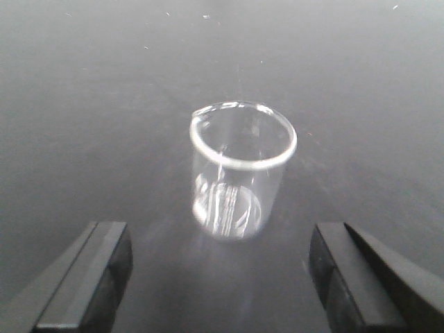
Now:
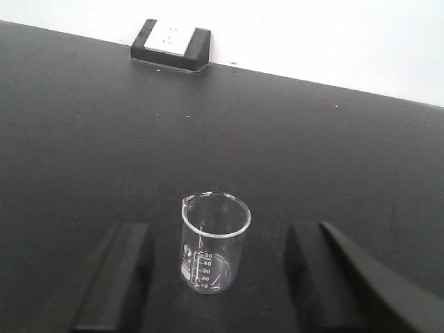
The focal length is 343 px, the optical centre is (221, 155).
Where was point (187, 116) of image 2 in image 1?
[206, 16]
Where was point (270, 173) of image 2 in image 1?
[311, 86]
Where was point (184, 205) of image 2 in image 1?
[198, 119]
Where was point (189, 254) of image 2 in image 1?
[204, 187]
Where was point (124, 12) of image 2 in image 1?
out of view
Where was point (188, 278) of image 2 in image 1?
[204, 217]
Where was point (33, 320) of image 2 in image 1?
on the gripper
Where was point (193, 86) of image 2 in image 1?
out of view
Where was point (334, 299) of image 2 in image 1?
on the gripper
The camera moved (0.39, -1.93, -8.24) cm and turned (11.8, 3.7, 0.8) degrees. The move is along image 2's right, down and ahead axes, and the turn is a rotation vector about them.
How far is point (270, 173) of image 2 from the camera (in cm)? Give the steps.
In image 1: (311, 86)
Lens distortion: small
Corrected for the turn = (311, 86) rotated by (-11.8, -3.7, -0.8) degrees = (286, 157)
Disparity in x = 286 - 270 = 16 px
Pixels from centre = 286 - 221 = 65 px
Depth = (focal length * move right - pixels from centre * move ahead) / disparity = (343 * 0.39 - 65 * (-8.24)) / 16 = (133.77 - (-535.6)) / 16 = 669.37 / 16 = 41.8 cm
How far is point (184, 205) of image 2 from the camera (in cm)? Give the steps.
In image 1: (198, 119)
Lens distortion: small
Corrected for the turn = (198, 119) rotated by (-11.8, -3.7, -0.8) degrees = (176, 190)
Disparity in y = 190 - 205 = -15 px
Pixels from centre = 190 - 155 = 35 px
Depth = (focal length * move down - pixels from centre * move ahead) / disparity = (343 * (-1.93) - 35 * (-8.24)) / (-15) = (-661.99 - (-288.4)) / (-15) = -373.59 / (-15) = 24.9 cm
